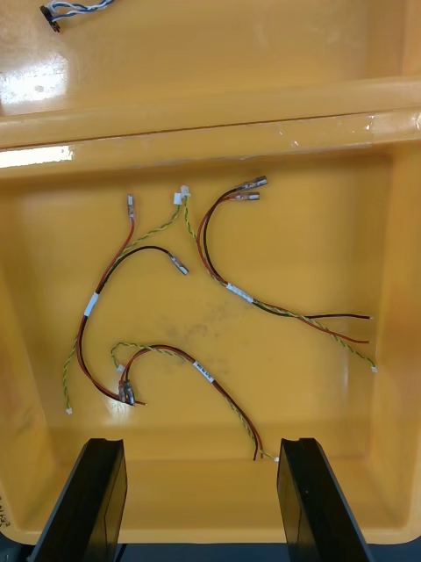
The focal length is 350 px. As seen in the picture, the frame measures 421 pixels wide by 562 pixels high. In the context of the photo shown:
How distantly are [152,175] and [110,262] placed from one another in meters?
0.07

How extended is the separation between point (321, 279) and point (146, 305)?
139 mm

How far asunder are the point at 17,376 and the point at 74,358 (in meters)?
0.05

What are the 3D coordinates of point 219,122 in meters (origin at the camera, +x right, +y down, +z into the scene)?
(0.008, -0.081, 0.177)

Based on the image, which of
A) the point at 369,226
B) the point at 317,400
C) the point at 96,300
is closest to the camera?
the point at 369,226

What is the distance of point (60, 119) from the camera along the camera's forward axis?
0.18 m

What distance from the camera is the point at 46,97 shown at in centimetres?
23.5

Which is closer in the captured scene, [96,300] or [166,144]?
[166,144]

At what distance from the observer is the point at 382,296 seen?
10.47 inches

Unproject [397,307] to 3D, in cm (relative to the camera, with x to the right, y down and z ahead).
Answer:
(14.0, 2.0, 24.8)

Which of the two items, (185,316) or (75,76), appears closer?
(75,76)

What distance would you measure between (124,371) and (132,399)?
0.03 m

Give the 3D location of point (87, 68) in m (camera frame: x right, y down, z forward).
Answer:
(-0.077, -0.141, 0.228)

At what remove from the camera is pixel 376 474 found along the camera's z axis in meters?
0.30

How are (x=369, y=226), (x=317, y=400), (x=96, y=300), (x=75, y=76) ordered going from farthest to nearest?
(x=317, y=400), (x=96, y=300), (x=369, y=226), (x=75, y=76)

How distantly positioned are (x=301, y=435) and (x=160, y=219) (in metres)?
0.23

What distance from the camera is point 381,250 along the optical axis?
10.13 inches

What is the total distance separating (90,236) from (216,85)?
0.458ft

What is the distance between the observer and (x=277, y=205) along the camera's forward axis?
25.1 cm

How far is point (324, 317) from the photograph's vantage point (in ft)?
0.91

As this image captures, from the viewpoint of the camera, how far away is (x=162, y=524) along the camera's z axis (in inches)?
10.89

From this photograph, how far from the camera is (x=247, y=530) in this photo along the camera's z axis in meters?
0.27

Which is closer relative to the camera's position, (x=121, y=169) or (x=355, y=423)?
(x=121, y=169)
